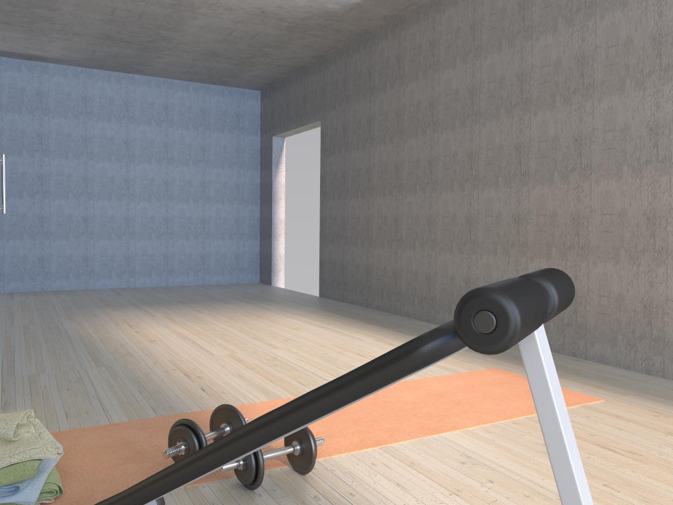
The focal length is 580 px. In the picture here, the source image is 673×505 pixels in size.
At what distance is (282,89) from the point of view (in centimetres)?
770

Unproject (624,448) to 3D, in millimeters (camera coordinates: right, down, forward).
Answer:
(1082, 736, 2192)

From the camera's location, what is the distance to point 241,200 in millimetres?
8318

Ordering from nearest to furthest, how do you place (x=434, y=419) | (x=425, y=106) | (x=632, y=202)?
(x=434, y=419) → (x=632, y=202) → (x=425, y=106)

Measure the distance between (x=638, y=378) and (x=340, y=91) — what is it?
14.1 ft

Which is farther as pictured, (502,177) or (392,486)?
(502,177)

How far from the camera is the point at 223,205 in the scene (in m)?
8.20

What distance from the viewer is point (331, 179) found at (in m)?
6.56

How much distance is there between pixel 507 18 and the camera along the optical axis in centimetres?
422

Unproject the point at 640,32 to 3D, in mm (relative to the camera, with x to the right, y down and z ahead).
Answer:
(1734, -1254, 3326)

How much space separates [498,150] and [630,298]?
1461mm

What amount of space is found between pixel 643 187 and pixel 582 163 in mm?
450

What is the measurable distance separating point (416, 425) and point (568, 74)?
258 centimetres

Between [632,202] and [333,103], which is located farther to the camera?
[333,103]

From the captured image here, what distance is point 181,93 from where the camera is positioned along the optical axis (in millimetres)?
7845

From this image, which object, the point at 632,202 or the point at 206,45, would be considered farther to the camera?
the point at 206,45

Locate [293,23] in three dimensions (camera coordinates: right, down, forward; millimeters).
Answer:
(-413, -2197, 5590)

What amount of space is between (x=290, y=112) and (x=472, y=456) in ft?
19.9

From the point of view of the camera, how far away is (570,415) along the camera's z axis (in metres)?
2.56

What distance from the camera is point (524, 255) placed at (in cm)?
410

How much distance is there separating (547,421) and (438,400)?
6.54 ft

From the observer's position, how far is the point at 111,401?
270 centimetres

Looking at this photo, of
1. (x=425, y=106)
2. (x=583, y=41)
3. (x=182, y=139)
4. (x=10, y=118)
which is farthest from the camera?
(x=182, y=139)
